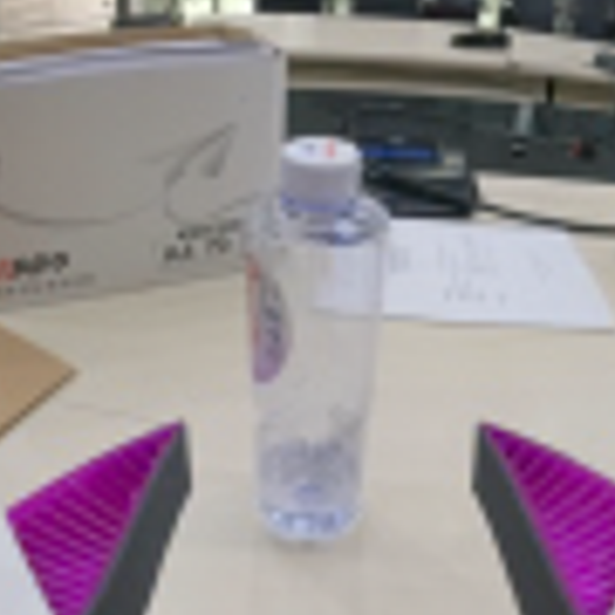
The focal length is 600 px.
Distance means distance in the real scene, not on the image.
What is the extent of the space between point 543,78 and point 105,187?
1621 millimetres

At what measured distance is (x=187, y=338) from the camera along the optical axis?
51.4 cm

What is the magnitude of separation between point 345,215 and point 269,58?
30.6 cm

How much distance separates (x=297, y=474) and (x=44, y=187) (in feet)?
1.088

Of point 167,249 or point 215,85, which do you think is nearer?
point 215,85

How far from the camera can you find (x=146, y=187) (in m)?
0.510

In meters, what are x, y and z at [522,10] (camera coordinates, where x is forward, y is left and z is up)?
(4.480, -1.876, 2.534)

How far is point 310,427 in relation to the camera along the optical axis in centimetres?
29.0

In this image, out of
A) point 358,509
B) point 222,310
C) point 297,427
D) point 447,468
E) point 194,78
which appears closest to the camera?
point 297,427

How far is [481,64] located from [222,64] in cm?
143.3

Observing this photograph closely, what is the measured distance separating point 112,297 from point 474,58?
155.5 cm

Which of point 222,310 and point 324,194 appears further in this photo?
point 222,310

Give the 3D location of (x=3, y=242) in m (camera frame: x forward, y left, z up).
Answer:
(0.484, 0.273, 0.048)

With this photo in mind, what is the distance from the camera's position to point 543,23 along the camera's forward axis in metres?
4.537

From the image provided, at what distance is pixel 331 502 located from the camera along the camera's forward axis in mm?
323

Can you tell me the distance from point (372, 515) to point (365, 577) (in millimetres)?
48

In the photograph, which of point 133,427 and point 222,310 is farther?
point 222,310

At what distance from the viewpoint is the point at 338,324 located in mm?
261

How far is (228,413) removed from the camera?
44.1 cm

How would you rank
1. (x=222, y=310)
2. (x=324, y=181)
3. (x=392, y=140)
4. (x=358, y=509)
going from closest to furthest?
(x=324, y=181) → (x=358, y=509) → (x=222, y=310) → (x=392, y=140)

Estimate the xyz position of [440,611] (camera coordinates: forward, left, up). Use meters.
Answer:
(0.305, -0.072, -0.178)

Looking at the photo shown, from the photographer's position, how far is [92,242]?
51.9 centimetres

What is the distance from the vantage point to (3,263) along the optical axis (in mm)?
494
